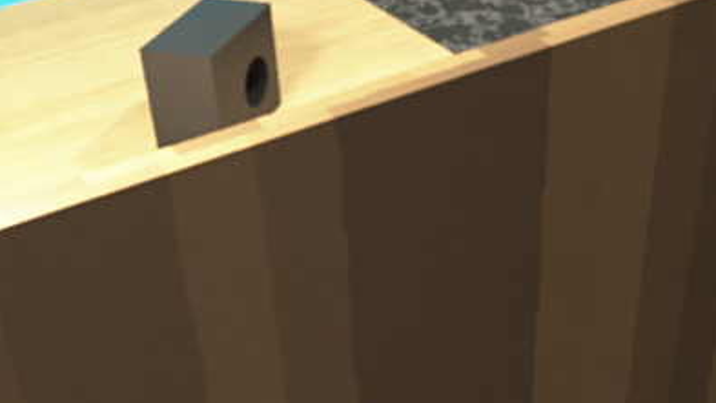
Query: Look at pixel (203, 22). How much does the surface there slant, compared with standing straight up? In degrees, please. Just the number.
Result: 90
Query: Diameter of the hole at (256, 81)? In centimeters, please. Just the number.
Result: 5.4
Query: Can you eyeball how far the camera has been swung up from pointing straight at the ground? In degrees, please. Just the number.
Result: 56
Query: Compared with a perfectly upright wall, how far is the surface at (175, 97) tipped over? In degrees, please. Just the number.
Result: 0
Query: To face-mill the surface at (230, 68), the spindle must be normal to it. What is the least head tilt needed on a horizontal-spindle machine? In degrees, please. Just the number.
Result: 0
